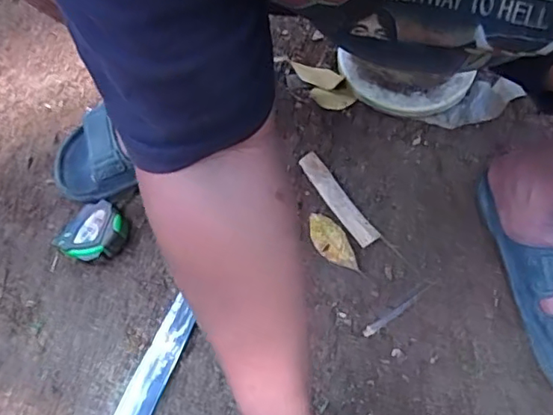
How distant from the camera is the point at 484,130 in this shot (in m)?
0.764

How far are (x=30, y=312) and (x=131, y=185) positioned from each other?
194 mm

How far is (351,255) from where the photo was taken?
69.3 cm

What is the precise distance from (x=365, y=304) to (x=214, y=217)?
1.223ft

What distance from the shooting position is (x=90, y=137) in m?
0.720

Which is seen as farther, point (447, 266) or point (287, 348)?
point (447, 266)

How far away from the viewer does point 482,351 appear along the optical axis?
0.649 m

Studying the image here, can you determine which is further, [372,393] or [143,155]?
[372,393]

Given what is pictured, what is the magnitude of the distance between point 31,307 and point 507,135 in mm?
655

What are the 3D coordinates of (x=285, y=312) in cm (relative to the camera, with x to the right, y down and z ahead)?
(0.6, 7.2, 38.6)

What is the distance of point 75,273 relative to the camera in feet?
2.283

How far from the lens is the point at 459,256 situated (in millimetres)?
687

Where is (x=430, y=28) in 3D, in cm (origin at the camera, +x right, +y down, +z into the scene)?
(8.3, -9.7, 30.2)

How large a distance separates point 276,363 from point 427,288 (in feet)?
1.100

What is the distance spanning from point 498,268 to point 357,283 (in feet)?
0.560

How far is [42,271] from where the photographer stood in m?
0.697

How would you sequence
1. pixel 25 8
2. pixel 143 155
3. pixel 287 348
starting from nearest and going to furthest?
pixel 143 155 → pixel 287 348 → pixel 25 8

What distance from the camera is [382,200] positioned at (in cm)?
72.6

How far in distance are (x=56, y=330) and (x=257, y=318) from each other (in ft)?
1.275

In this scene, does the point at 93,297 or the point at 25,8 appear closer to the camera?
the point at 93,297

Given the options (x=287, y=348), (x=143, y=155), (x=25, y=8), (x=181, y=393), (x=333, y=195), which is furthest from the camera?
(x=25, y=8)

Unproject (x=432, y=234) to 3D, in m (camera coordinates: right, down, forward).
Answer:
(0.193, 0.033, 0.701)

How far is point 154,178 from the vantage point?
33.4 centimetres
